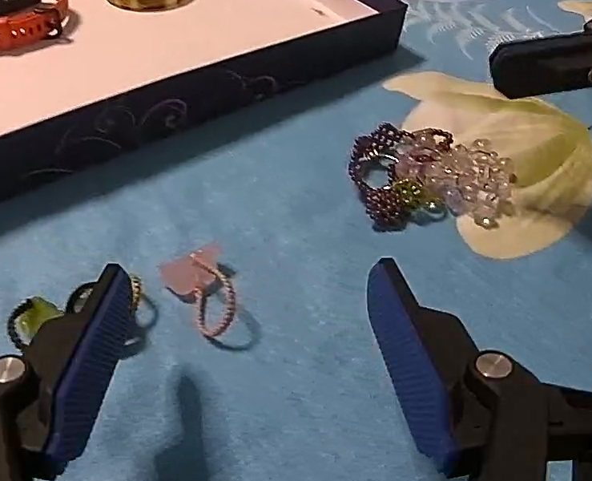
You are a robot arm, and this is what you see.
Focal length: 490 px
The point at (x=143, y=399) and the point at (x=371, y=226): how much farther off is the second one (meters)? Depth difference is 0.054 m.
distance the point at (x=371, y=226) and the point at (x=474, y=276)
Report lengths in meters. Roughly 0.046 m in a straight line.
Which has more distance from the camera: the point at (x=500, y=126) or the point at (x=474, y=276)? The point at (x=500, y=126).
